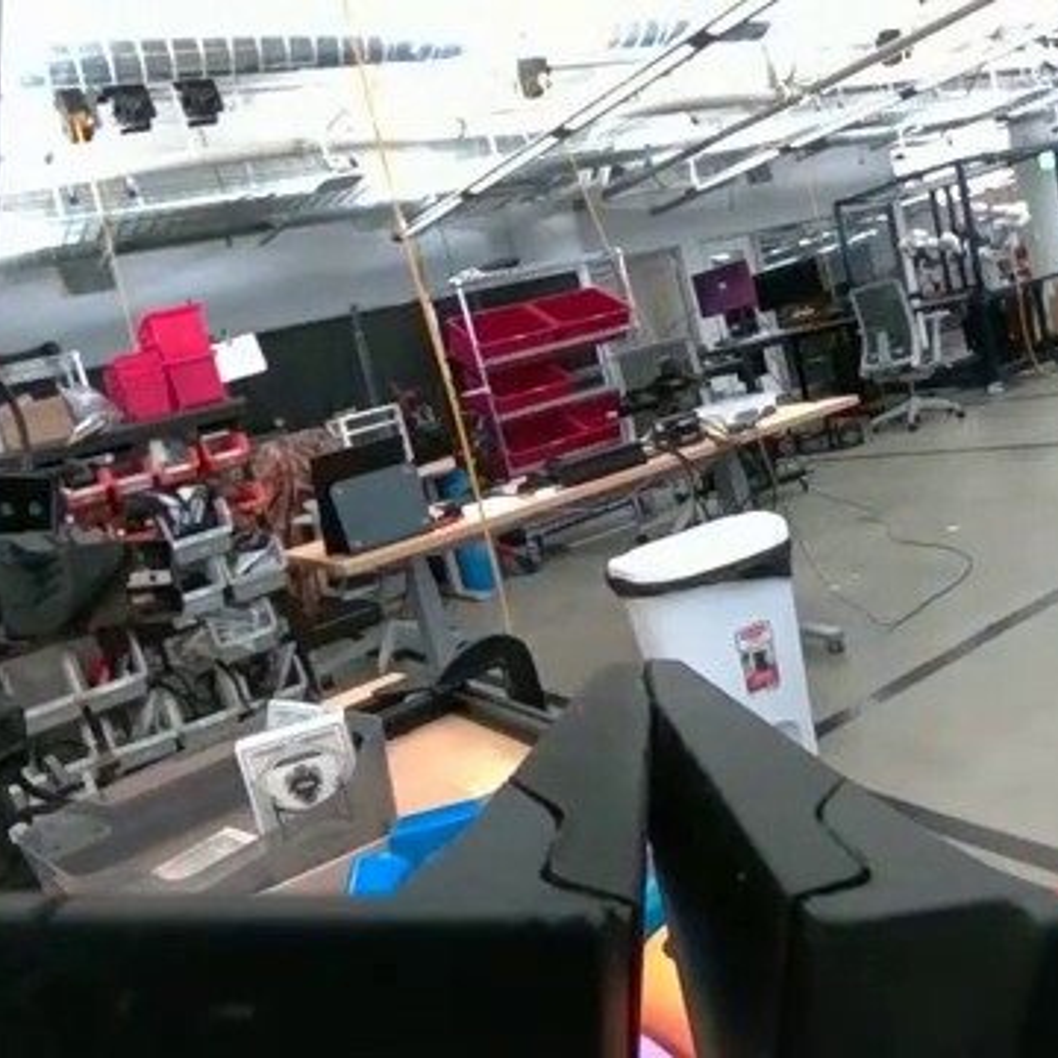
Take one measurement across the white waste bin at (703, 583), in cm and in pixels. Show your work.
Real size ~ 38.0 cm
Edges: (643, 649), (797, 629)
Size in the image = sqrt((797 - 643)**2 + (649 - 629)**2) = 155 px
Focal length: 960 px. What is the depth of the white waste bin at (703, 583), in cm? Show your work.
Distance = focal length * real size / size in the image = 960 * 38.0 / 155 = 235.4 cm
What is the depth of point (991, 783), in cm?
207.5
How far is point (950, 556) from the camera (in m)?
3.603
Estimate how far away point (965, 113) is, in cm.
525.0
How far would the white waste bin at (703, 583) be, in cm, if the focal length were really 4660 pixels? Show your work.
Distance = focal length * real size / size in the image = 4660 * 38.0 / 155 = 1142.5 cm
